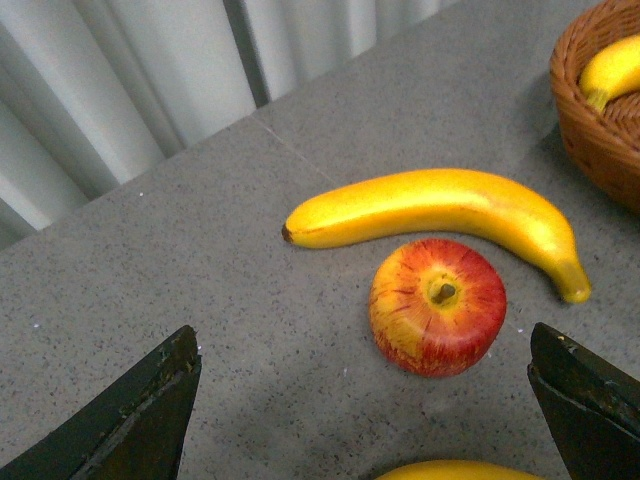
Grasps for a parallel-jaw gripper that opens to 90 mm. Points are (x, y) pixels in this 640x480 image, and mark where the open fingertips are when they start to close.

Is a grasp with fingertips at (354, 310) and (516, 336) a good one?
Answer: Yes

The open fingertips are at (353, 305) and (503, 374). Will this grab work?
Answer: Yes

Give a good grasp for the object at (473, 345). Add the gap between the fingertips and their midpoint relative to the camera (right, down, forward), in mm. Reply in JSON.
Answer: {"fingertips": [[353, 299], [521, 331]], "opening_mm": 89, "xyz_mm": [61, 37, 215]}

